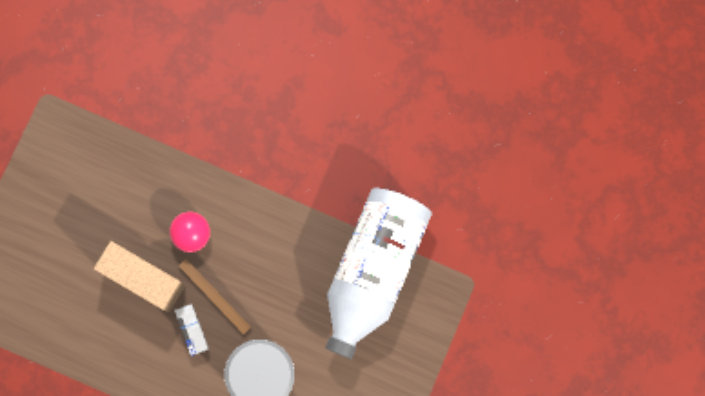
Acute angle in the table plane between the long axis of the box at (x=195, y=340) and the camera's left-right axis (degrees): 69
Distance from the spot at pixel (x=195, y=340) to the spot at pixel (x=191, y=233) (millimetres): 113
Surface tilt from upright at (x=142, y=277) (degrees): 90
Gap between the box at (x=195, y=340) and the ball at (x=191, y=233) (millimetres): 55
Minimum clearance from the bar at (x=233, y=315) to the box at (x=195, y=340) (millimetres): 18
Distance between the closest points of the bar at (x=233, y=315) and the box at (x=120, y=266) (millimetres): 10
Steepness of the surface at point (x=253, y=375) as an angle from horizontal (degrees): 0
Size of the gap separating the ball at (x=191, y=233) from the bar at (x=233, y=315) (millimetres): 10
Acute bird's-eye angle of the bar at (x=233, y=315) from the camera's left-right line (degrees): 46
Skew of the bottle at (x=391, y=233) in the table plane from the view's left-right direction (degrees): 68
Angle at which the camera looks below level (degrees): 78
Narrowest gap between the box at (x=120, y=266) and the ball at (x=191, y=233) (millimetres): 30
